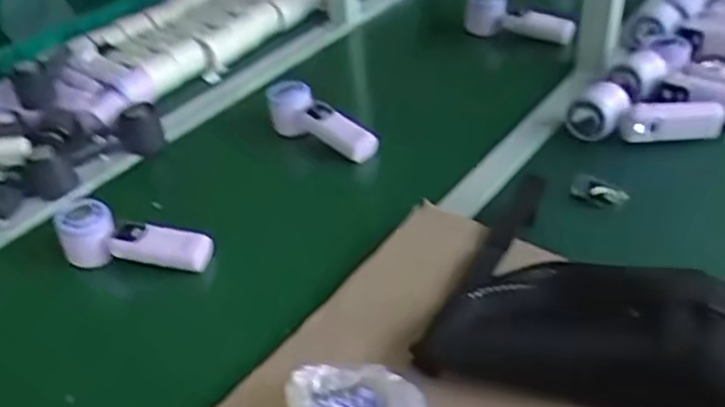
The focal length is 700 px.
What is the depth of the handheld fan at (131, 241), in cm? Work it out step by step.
Endpoints: (52, 220), (205, 270)
Actual size ≈ 17.1 cm
Size in the image = √((205 − 52)² + (270 − 220)²) = 161 px
Distance = focal length × actual size ÷ size in the image = 700 × 17.1 ÷ 161 = 74.3 cm
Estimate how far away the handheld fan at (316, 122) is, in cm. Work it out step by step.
Endpoints: (267, 89), (366, 161)
Actual size ≈ 15.8 cm
Size in the image = √((366 − 267)² + (161 − 89)²) = 122 px
Distance = focal length × actual size ÷ size in the image = 700 × 15.8 ÷ 122 = 90.7 cm
